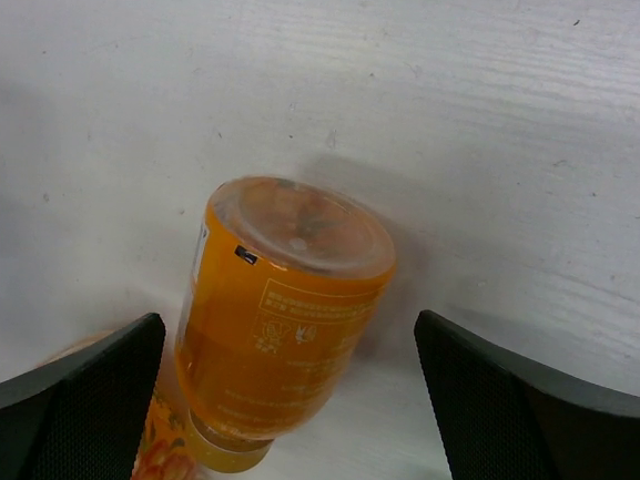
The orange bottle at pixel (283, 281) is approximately 5.5 centimeters in width.
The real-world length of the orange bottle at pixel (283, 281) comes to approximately 11.8 centimeters.
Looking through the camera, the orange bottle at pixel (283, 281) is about 11.5 centimeters away.
